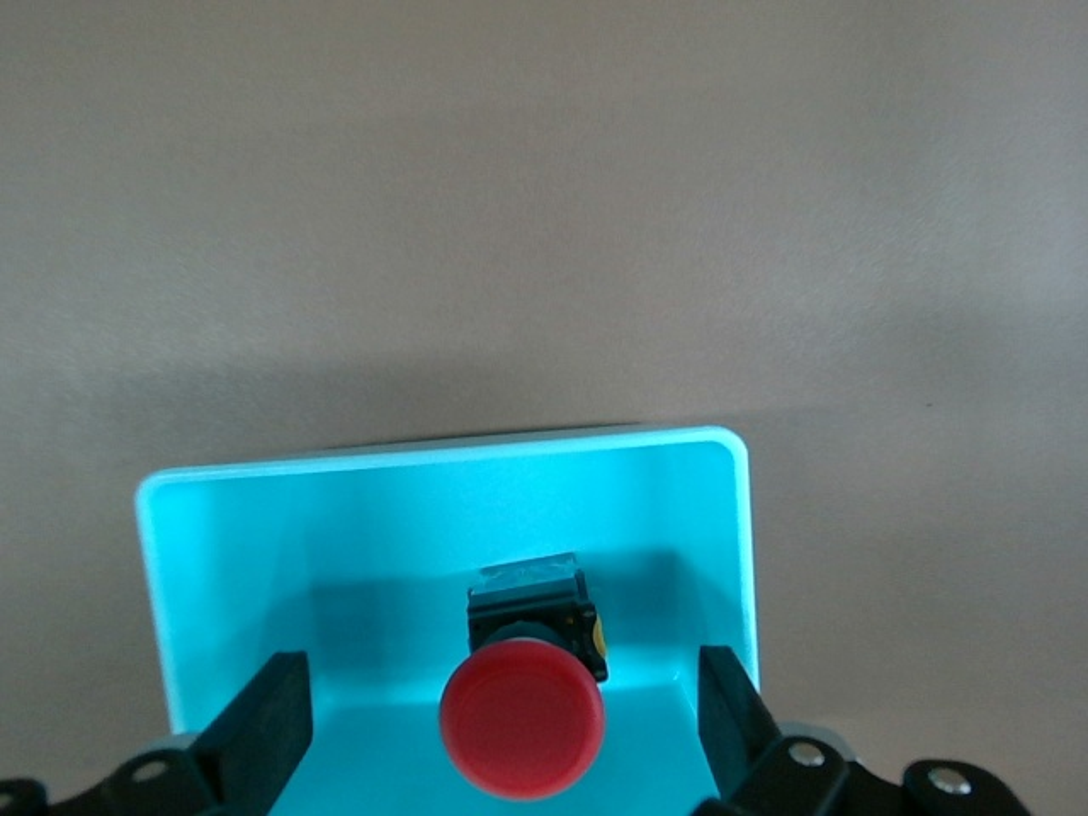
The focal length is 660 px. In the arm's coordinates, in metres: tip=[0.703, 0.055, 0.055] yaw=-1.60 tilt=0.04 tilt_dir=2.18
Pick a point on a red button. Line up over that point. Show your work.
Red button: at (522, 706)
Where the gripper would land: (507, 664)
Error right in the image ≈ 0.005 m
Error up in the image ≈ -0.002 m
Image right, in the arm's axes = (cos(yaw), sin(yaw)) = (cos(-1.60), sin(-1.60)) = (-0.029, -1.000)
Image up, in the arm's axes = (-sin(yaw), cos(yaw)) = (1.000, -0.029)
Move = error right × image right + error up × image up = 0.005 × (-0.029, -1.000) + (-0.002) × (1.000, -0.029) = (-0.002, -0.005) m
New position = tip + move = (0.703, 0.055) + (-0.002, -0.005) = (0.701, 0.050) m
Length of the move = √((-0.002)² + (-0.005)²) = 0.005 m
Lined up to begin with (within 0.02 m)? 0.005 < 0.02, so yes
